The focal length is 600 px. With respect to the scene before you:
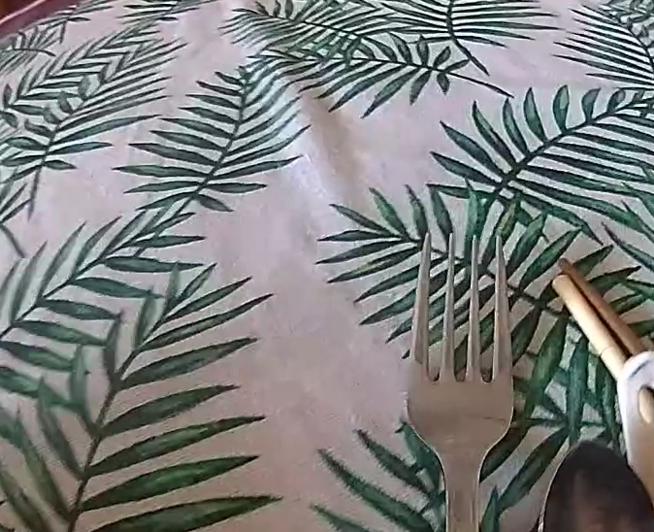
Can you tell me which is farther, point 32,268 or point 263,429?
point 32,268

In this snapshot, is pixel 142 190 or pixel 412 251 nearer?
pixel 412 251

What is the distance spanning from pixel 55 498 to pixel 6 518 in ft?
0.063

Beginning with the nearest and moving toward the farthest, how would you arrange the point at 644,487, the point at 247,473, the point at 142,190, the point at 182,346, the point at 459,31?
the point at 644,487, the point at 247,473, the point at 182,346, the point at 142,190, the point at 459,31

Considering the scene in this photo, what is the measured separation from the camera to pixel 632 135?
0.218 m

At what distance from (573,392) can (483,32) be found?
212 mm

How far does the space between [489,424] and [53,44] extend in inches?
15.70

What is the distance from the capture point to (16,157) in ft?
0.899

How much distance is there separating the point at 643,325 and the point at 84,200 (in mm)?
212

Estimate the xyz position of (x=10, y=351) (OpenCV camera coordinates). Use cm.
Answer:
(-11.2, 2.2, 18.7)

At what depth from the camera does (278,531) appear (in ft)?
0.430

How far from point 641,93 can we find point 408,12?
13.5 centimetres

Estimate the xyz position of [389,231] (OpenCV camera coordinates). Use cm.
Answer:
(2.0, -1.1, 19.2)

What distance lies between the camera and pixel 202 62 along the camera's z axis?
30.1 cm

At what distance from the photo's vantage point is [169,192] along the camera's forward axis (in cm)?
22.5

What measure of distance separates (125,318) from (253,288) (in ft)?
0.142

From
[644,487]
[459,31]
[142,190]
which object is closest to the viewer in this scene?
[644,487]

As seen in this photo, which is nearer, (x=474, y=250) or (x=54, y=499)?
(x=54, y=499)

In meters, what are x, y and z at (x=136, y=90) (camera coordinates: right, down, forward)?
(-0.101, -0.095, 0.293)

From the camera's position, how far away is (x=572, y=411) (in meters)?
0.140

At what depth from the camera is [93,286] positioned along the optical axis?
199 millimetres

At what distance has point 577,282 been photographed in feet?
0.541

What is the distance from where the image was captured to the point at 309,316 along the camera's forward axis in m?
0.173
